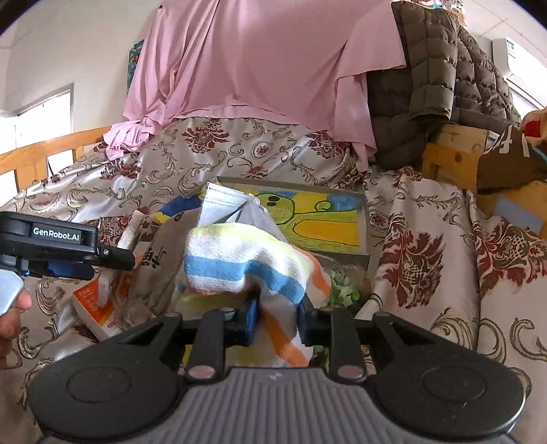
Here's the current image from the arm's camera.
Point [90, 316] is how far from the camera?

18.7 cm.

How far from the jacket at [427, 75] is point [399, 135]? Answer 'skip' if you can't see it.

20.8 cm.

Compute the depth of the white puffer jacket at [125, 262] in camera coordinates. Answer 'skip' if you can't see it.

skip

